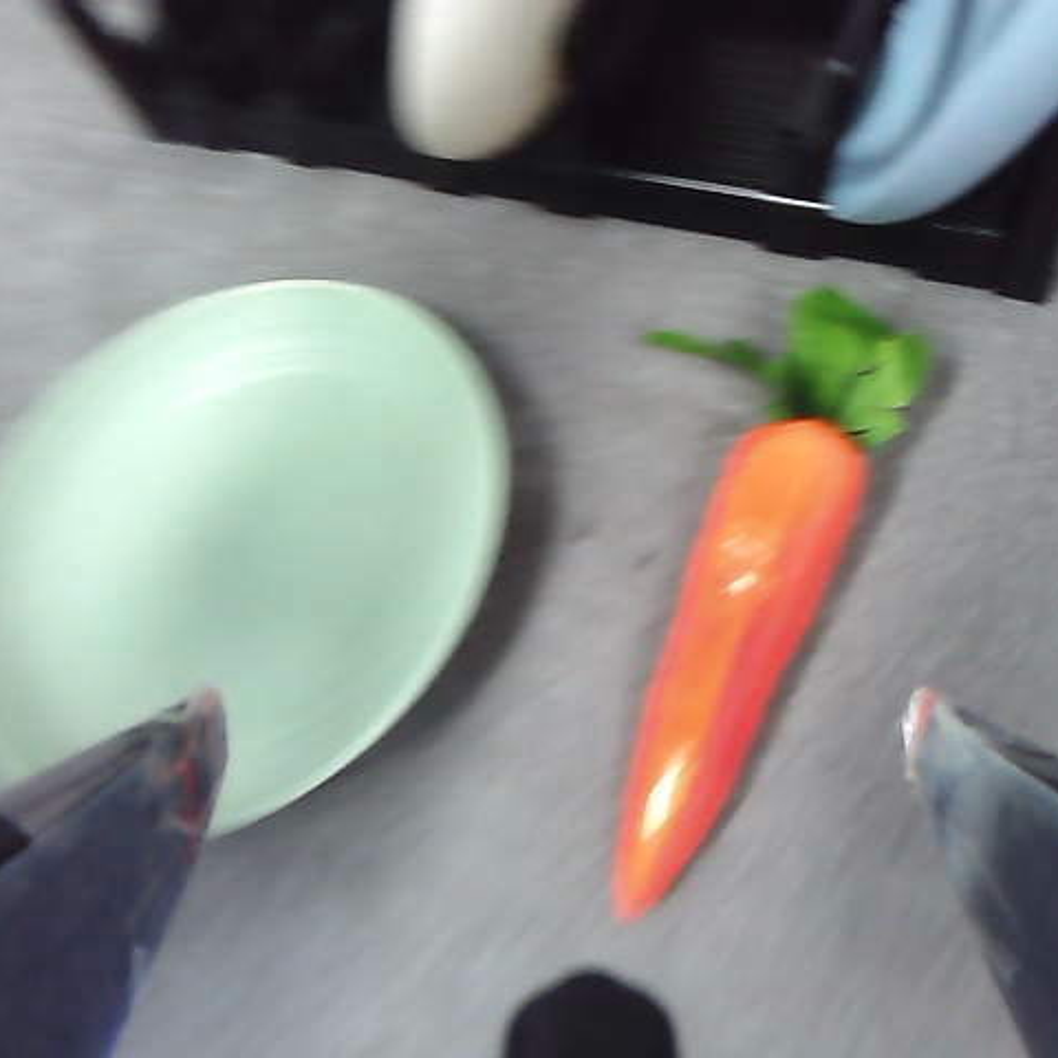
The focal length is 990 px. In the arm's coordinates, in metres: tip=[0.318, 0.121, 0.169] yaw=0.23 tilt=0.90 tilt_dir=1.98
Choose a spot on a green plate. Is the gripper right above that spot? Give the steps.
Green plate: at (252, 505)
Spot straight below the gripper: (689, 901)
Gap right in the picture ≈ -0.151 m
Gap up in the picture ≈ 0.137 m
Picture right, in the arm's axes = (cos(yaw), sin(yaw)) = (cos(0.23), sin(0.23)) = (0.974, 0.228)
Picture up, in the arm's axes = (-sin(yaw), cos(yaw)) = (-0.228, 0.974)
Move = gap right × picture right + gap up × picture up = -0.151 × (0.974, 0.228) + 0.137 × (-0.228, 0.974) = (-0.178, 0.099) m
Goal = tip + move = (0.318, 0.121) + (-0.178, 0.099) = (0.140, 0.220) m
Distance to move = √((-0.178)² + 0.099²) = 0.204 m
Lined up (within 0.02 m)? 0.204 ≥ 0.02, so no
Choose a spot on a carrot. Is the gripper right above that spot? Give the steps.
Carrot: at (781, 516)
Spot straight below the gripper: (689, 901)
Gap right in the picture ≈ 0.034 m
Gap up in the picture ≈ 0.091 m
Picture right, in the arm's axes = (cos(yaw), sin(yaw)) = (cos(0.23), sin(0.23)) = (0.974, 0.228)
Picture up, in the arm's axes = (-sin(yaw), cos(yaw)) = (-0.228, 0.974)
Move = gap right × picture right + gap up × picture up = 0.034 × (0.974, 0.228) + 0.091 × (-0.228, 0.974) = (0.012, 0.096) m
Goal = tip + move = (0.318, 0.121) + (0.012, 0.096) = (0.330, 0.217) m
Distance to move = √(0.012² + 0.096²) = 0.097 m
Lined up (within 0.02 m)? 0.097 ≥ 0.02, so no
